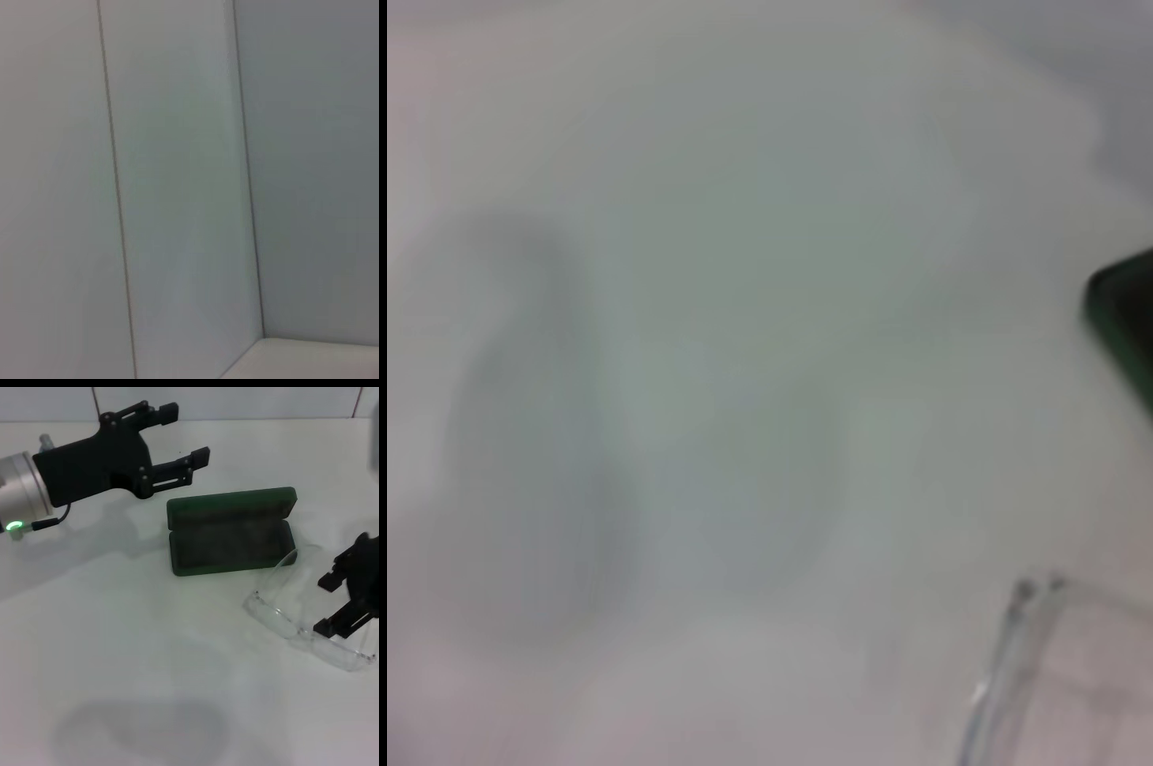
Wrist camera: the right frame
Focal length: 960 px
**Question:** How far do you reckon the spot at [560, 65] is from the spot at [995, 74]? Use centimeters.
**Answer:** Close to 18.8 cm.

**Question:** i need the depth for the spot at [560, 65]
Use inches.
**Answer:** It's 16.9 in away.

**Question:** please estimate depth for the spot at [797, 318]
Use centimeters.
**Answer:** Close to 34.6 cm.

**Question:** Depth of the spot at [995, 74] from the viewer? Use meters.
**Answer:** Roughly 0.387 m from the viewpoint.

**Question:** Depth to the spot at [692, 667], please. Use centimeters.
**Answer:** 29.3 cm.

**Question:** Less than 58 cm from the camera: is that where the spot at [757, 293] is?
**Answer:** Yes

